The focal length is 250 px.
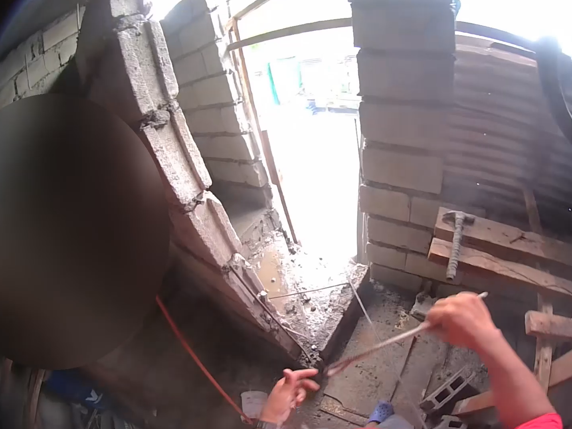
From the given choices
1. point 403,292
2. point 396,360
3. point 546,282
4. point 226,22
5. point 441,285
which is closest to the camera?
point 546,282

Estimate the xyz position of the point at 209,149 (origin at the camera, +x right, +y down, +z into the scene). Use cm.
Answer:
(-59.0, -49.2, 176.5)

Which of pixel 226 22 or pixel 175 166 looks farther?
pixel 226 22

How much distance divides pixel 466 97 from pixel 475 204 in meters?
0.51

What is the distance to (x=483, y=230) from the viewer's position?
2.090 feet

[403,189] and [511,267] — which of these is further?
[403,189]

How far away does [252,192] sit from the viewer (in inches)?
72.15

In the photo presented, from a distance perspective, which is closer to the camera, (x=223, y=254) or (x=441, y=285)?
(x=223, y=254)

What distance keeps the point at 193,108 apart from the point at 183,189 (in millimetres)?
1349

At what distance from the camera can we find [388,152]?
3.295ft

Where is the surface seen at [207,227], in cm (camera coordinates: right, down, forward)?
(-19.7, 3.1, 59.5)

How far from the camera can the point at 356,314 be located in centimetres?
138.7

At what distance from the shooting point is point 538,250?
49.2cm

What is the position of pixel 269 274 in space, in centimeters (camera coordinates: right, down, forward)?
(-11.9, 41.5, 166.7)

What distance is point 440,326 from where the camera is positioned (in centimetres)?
33.6

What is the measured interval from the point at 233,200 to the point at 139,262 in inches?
44.40

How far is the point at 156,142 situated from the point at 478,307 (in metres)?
0.66

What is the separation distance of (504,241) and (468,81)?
638 mm

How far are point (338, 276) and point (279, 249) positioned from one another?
0.49 meters

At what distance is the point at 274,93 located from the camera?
6140 mm

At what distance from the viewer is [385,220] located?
4.184 feet

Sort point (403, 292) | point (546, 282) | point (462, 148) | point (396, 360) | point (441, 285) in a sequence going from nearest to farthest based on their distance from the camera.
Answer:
point (546, 282) → point (462, 148) → point (396, 360) → point (441, 285) → point (403, 292)

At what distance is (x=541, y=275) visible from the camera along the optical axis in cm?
43.7
